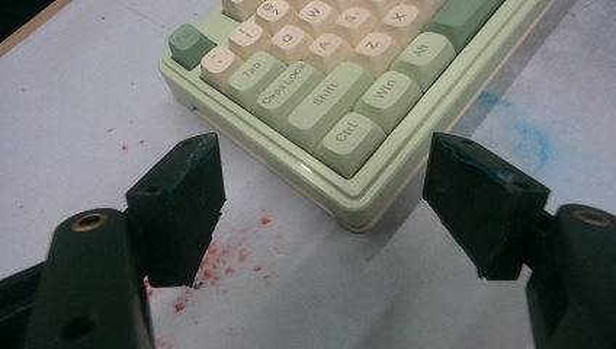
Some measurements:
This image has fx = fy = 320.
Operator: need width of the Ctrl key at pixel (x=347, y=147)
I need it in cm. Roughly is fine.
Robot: About 2 centimetres, judging by the image.
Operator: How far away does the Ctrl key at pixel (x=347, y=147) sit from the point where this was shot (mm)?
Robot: 112 millimetres from the camera.
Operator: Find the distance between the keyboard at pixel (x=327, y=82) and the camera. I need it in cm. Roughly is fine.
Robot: That's 13 centimetres.
